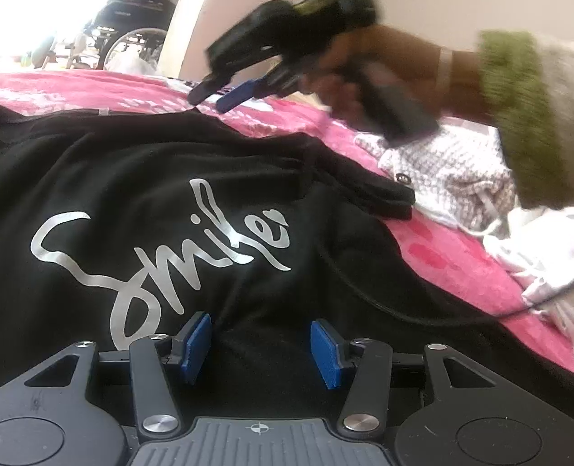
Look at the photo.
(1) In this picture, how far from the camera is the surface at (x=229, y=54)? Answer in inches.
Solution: 8.9 inches
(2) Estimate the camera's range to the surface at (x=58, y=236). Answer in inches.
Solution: 5.2 inches
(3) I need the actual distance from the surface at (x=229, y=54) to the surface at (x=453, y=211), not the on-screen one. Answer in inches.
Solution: 15.1 inches
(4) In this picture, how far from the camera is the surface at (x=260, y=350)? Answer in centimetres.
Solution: 13.4 centimetres
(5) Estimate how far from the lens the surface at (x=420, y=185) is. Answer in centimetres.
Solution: 48.2 centimetres
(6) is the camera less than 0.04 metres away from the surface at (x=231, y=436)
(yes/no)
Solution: no
